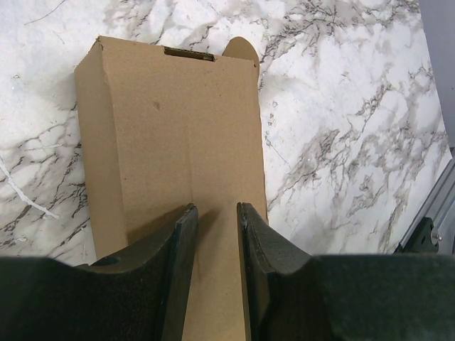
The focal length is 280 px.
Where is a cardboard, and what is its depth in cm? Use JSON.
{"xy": [169, 121], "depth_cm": 14.0}
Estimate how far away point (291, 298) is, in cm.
4.4
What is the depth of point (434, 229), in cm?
45.8
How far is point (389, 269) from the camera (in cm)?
3.3
